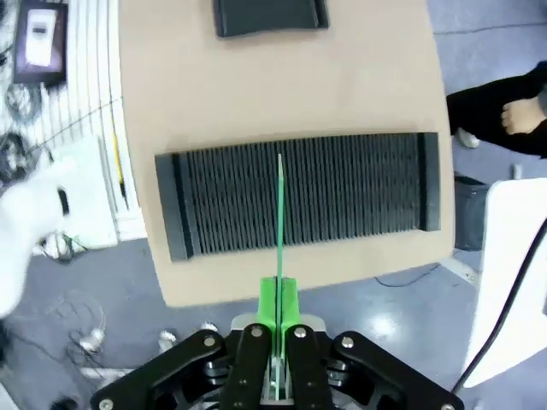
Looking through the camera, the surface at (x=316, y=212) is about 51.3 cm away.
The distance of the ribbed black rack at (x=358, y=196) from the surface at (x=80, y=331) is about 179.9 cm.
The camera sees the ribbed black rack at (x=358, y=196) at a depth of 51.2 cm.
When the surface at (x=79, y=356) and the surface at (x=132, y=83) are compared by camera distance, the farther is the surface at (x=79, y=356).
